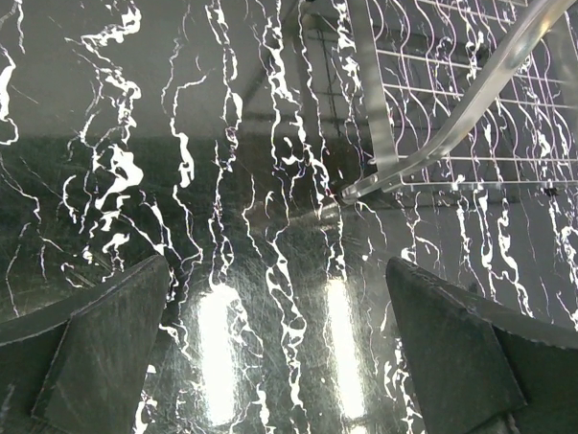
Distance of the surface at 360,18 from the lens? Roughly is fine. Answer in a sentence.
In camera coordinates, the surface at 360,18 has a depth of 383 mm.
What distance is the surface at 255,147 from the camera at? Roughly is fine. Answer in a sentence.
The surface at 255,147 sits 381 mm from the camera.
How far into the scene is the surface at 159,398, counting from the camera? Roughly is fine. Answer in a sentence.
From the viewpoint of this photo, the surface at 159,398 is 301 mm away.
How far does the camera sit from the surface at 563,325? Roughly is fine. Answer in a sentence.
The range from the camera to the surface at 563,325 is 519 mm.
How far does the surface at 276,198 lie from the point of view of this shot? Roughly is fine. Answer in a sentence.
The z-distance from the camera to the surface at 276,198 is 379 mm.
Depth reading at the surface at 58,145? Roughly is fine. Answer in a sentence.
The surface at 58,145 is at a depth of 307 mm.
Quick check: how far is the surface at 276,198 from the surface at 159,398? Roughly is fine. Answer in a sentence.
As the crow flies, the surface at 276,198 to the surface at 159,398 is 206 mm.
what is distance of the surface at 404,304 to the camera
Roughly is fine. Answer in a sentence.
In this image, the depth of the surface at 404,304 is roughly 131 mm.
